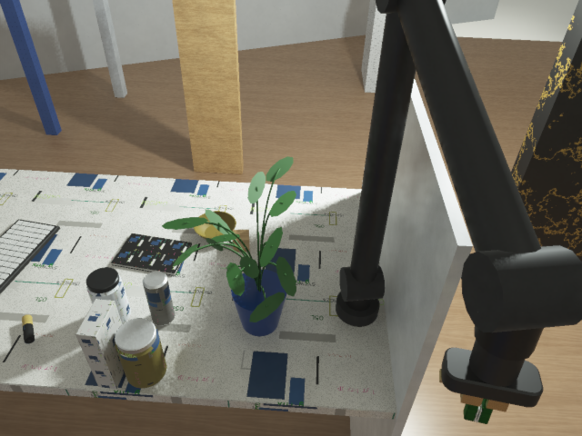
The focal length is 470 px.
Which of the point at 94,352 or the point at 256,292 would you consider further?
the point at 256,292

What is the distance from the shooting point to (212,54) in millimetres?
2427

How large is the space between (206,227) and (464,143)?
945 mm

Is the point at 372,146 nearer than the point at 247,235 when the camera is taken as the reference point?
Yes

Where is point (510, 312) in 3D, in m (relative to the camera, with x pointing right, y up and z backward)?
(0.197, -0.084, -0.417)

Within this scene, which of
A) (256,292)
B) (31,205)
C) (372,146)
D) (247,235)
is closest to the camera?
(372,146)

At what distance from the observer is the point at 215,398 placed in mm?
947

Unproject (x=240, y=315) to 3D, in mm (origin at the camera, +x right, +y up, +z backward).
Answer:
(-112, -216, -1030)

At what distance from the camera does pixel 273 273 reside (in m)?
1.06

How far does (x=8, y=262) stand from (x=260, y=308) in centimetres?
73.6

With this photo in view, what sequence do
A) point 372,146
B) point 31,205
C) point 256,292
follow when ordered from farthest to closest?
point 31,205 > point 256,292 > point 372,146

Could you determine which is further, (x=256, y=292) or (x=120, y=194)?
(x=120, y=194)

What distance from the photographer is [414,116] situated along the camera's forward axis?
0.94 m

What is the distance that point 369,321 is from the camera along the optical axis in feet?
3.56

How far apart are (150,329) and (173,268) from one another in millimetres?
313

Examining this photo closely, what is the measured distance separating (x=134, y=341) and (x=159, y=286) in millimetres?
145

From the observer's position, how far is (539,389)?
1.636 feet

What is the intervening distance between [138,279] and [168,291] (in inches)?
7.71

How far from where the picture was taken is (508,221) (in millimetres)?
459

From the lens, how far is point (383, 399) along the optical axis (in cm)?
95.5

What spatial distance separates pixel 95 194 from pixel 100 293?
55.4cm

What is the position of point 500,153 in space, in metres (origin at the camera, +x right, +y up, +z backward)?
(0.227, 0.071, -0.505)

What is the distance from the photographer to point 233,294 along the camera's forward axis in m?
1.01
